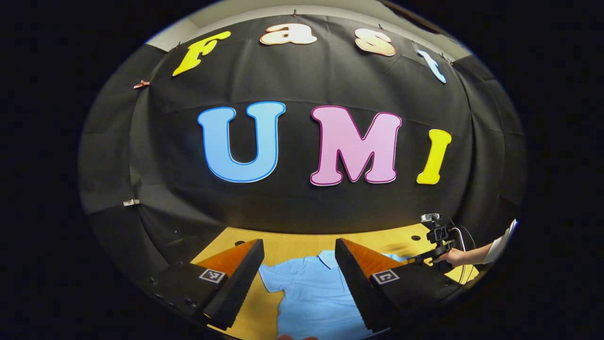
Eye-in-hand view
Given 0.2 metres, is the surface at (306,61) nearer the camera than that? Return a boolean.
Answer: false
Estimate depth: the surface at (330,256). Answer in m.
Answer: 0.49 metres
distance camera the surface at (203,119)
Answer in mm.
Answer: 443 millimetres
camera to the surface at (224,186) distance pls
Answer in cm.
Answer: 54 centimetres
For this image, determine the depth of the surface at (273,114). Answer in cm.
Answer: 45 centimetres
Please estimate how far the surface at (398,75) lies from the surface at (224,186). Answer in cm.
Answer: 88 centimetres
